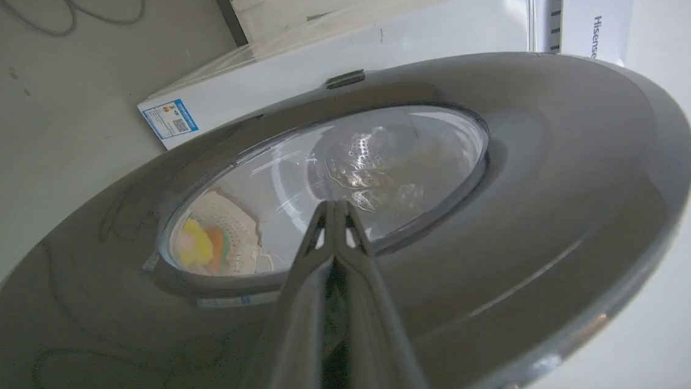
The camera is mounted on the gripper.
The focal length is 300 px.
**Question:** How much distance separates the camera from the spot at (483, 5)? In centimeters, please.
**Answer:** 42.8 centimeters

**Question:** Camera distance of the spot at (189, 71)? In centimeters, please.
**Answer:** 75.3 centimeters

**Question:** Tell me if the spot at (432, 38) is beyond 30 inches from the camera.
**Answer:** nope

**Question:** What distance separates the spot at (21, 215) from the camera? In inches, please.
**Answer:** 16.8 inches

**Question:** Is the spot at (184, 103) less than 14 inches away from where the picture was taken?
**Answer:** nope

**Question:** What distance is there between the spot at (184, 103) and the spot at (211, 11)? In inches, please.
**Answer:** 16.9 inches

